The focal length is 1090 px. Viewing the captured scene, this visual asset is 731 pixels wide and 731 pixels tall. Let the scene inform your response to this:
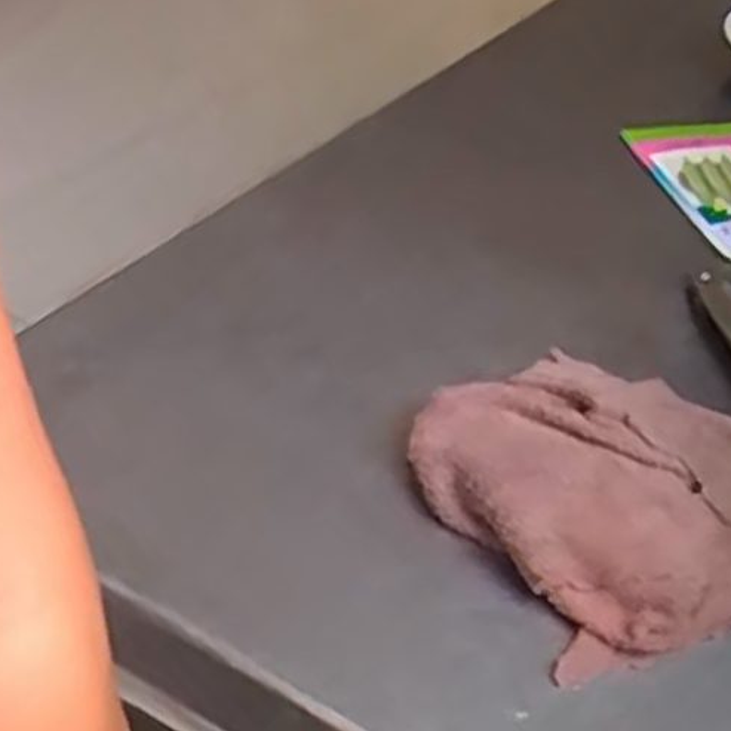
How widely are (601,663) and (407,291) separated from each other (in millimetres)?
270

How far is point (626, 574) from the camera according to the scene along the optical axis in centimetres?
42.5

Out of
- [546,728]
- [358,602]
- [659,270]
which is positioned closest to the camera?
[546,728]

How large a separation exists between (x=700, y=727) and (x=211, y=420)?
0.851 ft

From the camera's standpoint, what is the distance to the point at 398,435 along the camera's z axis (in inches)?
20.20

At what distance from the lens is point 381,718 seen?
15.29 inches

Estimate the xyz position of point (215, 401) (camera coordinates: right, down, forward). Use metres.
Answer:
(-0.071, 0.018, 0.528)

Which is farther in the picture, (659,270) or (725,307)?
(659,270)

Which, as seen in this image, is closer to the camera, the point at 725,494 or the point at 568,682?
the point at 568,682

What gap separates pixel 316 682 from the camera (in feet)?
1.308

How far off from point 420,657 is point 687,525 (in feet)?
0.424

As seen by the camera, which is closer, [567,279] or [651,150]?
[567,279]

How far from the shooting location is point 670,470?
0.463m

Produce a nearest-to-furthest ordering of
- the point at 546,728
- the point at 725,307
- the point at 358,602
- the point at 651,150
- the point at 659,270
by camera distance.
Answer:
the point at 546,728 → the point at 358,602 → the point at 725,307 → the point at 659,270 → the point at 651,150

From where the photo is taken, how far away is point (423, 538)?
1.541 ft

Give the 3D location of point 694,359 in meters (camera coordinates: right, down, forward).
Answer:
(0.180, -0.004, 0.587)

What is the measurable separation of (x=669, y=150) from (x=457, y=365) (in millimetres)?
295

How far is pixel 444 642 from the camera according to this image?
42.4 centimetres

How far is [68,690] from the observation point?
0.936ft

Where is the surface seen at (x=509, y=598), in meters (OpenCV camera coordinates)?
(0.060, 0.097, 0.443)

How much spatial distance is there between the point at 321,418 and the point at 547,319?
6.41 inches

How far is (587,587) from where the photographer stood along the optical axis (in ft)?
1.397

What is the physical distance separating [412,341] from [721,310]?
174 millimetres
